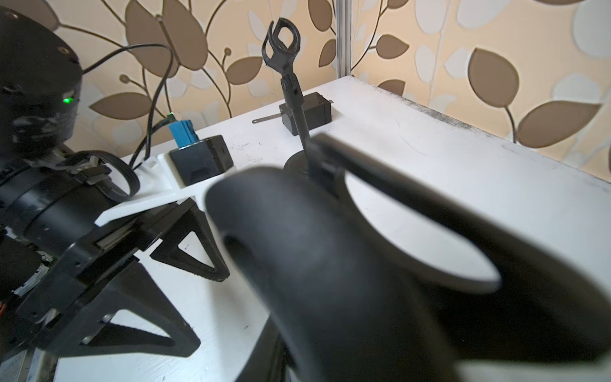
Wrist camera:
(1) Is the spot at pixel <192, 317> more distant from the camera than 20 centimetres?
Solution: Yes
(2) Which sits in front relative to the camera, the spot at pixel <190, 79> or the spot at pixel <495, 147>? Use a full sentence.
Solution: Looking at the spot at pixel <190, 79> and the spot at pixel <495, 147>, what sits nearer the lens is the spot at pixel <495, 147>.
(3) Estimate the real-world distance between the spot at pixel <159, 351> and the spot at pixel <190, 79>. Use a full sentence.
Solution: A string stretched from the spot at pixel <159, 351> to the spot at pixel <190, 79> would measure 57.0 centimetres.
